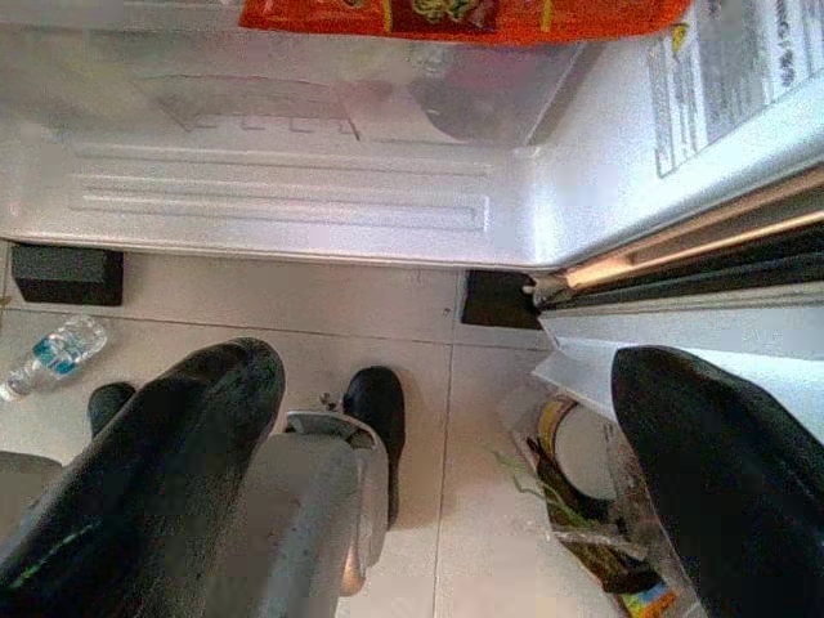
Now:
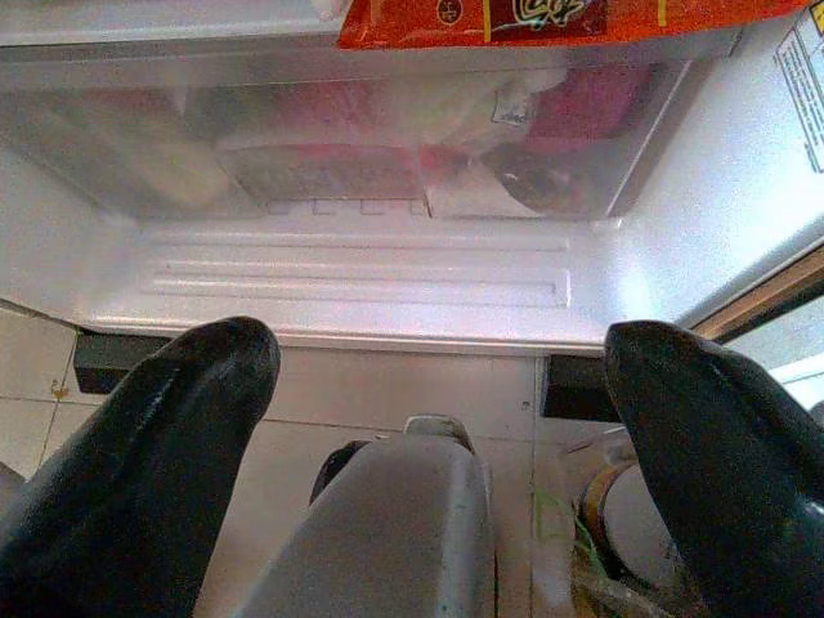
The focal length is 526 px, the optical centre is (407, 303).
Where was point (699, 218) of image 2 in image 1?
[594, 168]
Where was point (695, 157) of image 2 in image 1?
[595, 111]
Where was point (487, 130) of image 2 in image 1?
[405, 74]
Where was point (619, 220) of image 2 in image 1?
[537, 149]
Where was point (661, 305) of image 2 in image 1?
[561, 236]
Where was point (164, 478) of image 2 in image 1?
on the gripper
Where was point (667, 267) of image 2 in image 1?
[569, 202]
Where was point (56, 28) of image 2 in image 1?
out of view
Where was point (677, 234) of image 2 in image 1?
[578, 176]
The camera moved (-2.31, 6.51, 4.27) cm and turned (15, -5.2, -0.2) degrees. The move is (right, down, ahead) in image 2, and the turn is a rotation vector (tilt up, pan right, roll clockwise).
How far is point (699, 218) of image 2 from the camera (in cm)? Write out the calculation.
Match in image 1: (594, 168)
Lens distortion: small
Corrected for the turn = (594, 168) rotated by (-15, 5.2, 0.2) degrees = (643, 307)
Parallax in y = 307 - 218 = 89 px
Pixels from centre = 307 - 303 = 4 px
Depth = (focal length × move down - pixels from centre × move ahead) / parallax = (526 × 6.51 - 4 × 4.27) / 89 = (3424.26 - 17.08) / 89 = 3407.18 / 89 = 38.3 cm
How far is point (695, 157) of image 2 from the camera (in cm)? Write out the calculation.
Match in image 1: (595, 111)
Lens distortion: small
Corrected for the turn = (595, 111) rotated by (-15, 5.2, 0.2) degrees = (639, 253)
Parallax in y = 253 - 157 = 96 px
Pixels from centre = 253 - 303 = -50 px
Depth = (focal length × move down - pixels from centre × move ahead) / parallax = (526 × 6.51 - (-50) × 4.27) / 96 = (3424.26 - (-213.5)) / 96 = 3637.76 / 96 = 37.9 cm
